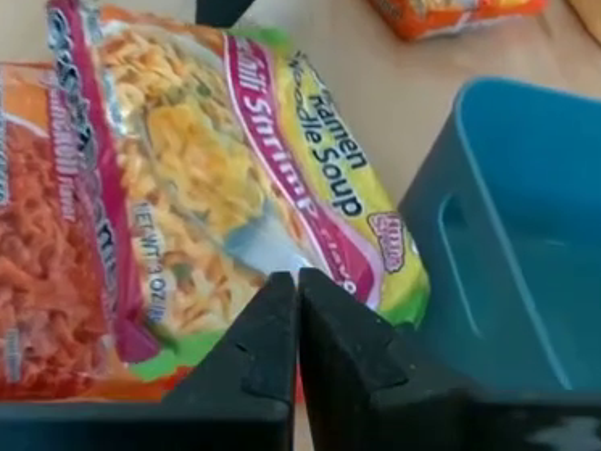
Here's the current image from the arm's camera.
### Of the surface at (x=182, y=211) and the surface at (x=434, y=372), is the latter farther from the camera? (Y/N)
N

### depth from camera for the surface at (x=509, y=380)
~15.1cm

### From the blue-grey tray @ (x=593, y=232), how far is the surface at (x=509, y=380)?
~16.1cm

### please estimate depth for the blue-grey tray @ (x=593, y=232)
~28.0cm

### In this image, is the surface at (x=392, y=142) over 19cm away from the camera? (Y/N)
Y

